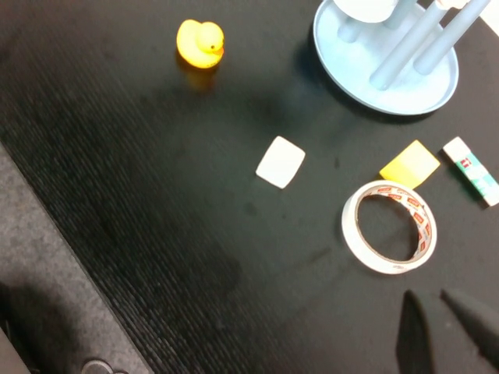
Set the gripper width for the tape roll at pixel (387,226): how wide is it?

9 centimeters

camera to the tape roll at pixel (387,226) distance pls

49 centimeters

